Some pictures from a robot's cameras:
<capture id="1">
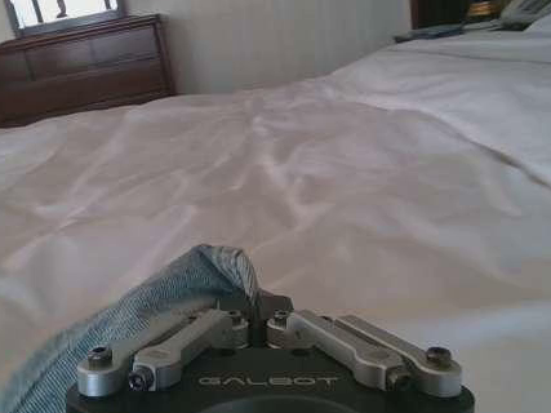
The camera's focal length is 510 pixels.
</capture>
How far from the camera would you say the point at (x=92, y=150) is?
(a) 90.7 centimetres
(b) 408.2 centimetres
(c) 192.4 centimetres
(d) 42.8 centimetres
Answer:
a
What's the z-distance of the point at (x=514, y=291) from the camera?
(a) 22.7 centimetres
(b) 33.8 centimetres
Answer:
b
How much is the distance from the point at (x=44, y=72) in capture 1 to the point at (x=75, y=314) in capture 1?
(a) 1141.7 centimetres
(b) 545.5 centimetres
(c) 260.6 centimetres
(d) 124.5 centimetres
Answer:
c
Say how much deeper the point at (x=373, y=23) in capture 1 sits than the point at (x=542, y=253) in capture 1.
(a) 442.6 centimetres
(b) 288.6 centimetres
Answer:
b
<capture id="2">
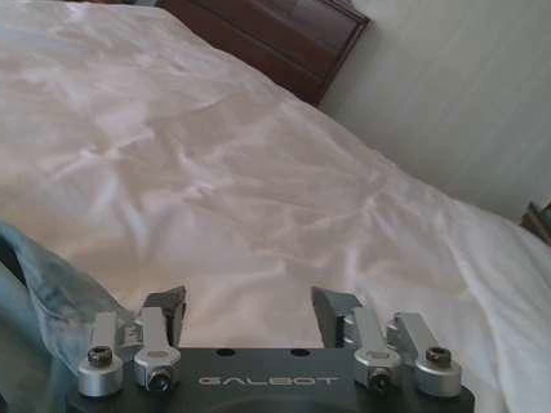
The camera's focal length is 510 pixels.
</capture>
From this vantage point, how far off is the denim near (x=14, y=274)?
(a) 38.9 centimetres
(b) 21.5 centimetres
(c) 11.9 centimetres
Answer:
a
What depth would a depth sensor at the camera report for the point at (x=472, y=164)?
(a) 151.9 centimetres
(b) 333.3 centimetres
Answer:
b
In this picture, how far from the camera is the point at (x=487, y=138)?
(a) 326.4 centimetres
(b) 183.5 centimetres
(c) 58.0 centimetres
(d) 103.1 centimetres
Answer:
a
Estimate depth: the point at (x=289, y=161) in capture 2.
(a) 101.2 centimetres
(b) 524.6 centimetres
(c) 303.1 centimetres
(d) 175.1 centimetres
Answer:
a
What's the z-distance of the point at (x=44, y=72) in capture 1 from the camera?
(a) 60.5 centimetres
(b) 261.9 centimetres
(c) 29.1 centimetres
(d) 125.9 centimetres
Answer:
b
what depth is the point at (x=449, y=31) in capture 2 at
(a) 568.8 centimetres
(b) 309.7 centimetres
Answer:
b
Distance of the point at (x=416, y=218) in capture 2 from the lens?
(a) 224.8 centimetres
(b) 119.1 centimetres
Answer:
b
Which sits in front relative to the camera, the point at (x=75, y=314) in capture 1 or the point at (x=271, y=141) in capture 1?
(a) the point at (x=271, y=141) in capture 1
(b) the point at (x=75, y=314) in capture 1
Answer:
b
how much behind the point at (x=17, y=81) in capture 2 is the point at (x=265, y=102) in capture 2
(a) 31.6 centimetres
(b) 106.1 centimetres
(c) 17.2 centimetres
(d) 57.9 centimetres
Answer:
d
